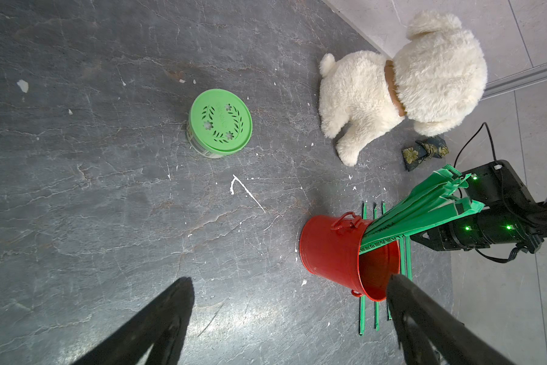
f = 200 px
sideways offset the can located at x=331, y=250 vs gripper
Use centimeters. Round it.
right 5
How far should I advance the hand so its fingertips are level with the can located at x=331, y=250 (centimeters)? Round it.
14
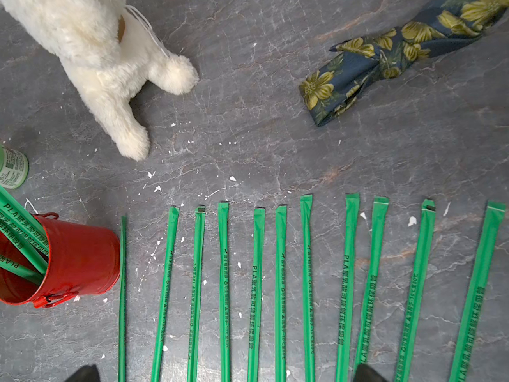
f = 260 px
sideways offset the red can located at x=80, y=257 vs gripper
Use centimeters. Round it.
left 18
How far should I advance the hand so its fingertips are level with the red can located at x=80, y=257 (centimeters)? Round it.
20
